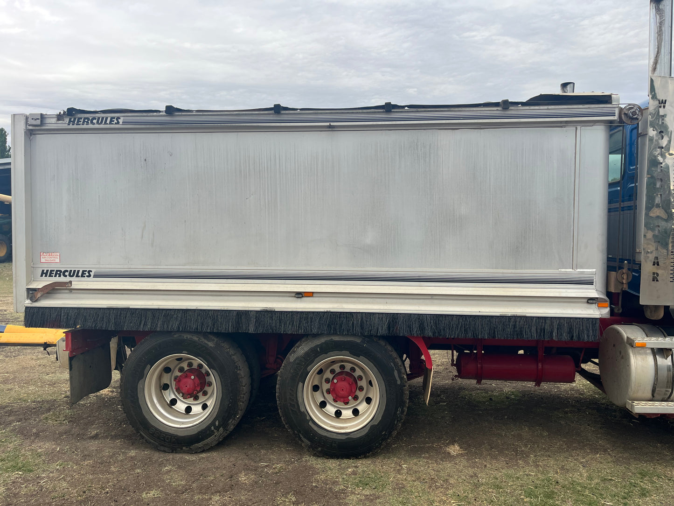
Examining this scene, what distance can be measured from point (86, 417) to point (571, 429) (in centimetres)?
511

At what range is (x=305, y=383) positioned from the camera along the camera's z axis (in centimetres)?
423

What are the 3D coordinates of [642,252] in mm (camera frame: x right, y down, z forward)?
(2529, -6, 3941)

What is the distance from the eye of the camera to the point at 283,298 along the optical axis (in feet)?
13.8

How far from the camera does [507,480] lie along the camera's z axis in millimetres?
3846

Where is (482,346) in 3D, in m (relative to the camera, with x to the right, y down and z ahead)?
(1.39, 0.89, 4.54)

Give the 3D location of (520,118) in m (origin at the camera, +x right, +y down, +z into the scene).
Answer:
(1.56, -1.14, 4.03)

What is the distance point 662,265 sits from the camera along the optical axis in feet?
12.9

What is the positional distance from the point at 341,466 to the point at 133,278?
2.50 m

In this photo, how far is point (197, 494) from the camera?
3689 mm

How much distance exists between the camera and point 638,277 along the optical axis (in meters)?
4.13

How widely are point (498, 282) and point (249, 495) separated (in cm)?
266

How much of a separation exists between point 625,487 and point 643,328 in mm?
1294

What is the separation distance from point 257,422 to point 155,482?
52.4 inches

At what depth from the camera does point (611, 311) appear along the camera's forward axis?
14.1 ft

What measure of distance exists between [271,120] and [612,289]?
3288 mm

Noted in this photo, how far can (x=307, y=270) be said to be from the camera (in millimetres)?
4223

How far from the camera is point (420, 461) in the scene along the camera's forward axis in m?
4.16
